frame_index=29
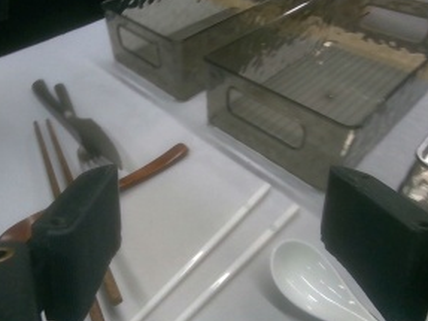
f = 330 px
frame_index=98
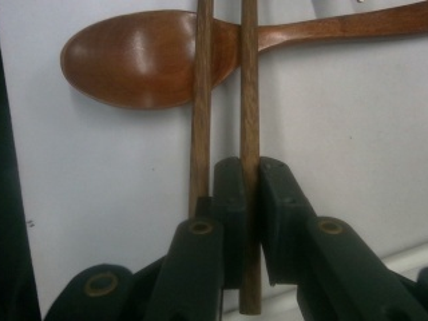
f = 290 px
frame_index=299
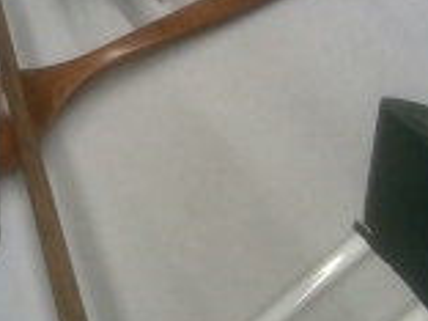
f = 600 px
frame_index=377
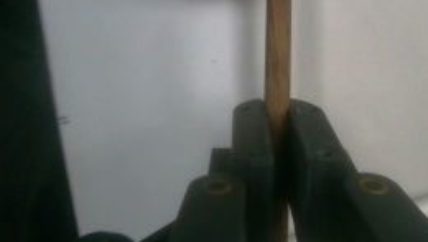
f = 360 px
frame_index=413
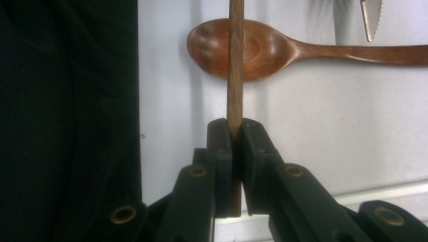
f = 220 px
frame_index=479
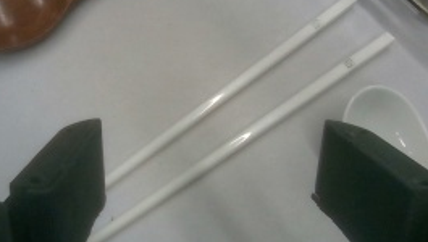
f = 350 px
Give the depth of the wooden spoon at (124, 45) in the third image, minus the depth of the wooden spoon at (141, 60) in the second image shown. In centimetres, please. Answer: 10 cm
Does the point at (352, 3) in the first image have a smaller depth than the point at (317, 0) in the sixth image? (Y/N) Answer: N
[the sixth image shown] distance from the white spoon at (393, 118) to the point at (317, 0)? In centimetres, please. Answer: approximately 8 cm
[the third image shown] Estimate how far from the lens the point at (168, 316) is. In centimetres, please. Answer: approximately 18 cm
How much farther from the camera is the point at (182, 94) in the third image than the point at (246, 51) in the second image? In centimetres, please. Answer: 10 cm
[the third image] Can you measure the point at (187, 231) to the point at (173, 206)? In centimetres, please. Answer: approximately 1 cm
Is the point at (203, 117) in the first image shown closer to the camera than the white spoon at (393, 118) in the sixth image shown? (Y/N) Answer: N
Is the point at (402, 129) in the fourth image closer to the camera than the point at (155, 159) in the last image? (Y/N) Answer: Y
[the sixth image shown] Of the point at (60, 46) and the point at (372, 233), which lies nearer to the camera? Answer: the point at (372, 233)
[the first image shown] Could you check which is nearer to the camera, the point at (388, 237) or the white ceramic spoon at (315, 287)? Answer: the point at (388, 237)
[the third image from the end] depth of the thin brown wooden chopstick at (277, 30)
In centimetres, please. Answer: approximately 9 cm
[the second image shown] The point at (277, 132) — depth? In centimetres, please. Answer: approximately 12 cm
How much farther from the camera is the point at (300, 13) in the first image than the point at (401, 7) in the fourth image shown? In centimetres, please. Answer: 27 cm
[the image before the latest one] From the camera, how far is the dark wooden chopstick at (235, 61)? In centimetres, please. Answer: approximately 9 cm
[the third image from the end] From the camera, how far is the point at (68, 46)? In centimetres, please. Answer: approximately 12 cm
